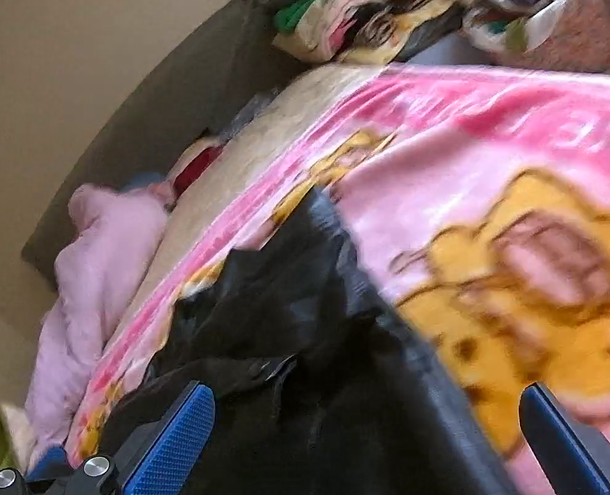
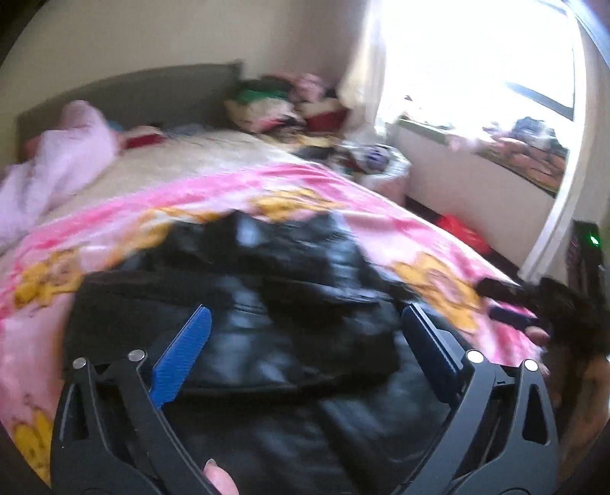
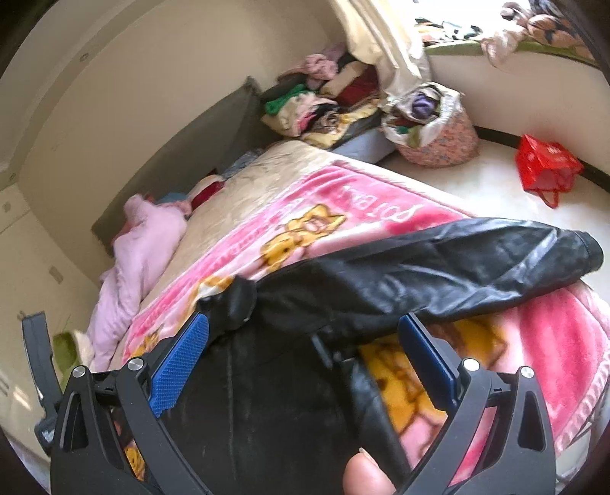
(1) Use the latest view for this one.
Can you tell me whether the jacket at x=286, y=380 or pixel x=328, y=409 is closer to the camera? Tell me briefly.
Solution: The nearer one is pixel x=328, y=409.
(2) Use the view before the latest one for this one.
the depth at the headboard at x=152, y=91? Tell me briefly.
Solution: 1247 millimetres.
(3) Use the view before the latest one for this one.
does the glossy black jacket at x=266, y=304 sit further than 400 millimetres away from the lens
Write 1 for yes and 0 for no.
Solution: 0
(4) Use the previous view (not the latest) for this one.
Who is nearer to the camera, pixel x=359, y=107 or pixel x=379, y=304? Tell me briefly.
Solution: Pixel x=379, y=304 sits closer.
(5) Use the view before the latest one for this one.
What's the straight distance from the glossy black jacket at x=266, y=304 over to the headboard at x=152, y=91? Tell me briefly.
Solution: The distance is about 1954 millimetres.
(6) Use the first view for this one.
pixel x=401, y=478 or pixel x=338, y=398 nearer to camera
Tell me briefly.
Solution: Pretty sure it's pixel x=401, y=478.
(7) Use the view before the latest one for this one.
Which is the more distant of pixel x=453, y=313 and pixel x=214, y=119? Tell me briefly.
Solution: Pixel x=214, y=119, by depth.
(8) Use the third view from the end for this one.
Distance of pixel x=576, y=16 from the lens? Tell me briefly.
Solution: The camera is 837 millimetres from pixel x=576, y=16.
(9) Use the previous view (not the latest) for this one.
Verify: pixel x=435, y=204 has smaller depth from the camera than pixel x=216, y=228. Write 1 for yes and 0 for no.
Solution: 0
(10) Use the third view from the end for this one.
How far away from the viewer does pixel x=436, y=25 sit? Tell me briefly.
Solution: 1317 millimetres from the camera.
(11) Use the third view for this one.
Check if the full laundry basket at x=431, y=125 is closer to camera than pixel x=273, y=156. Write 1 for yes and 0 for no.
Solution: 1
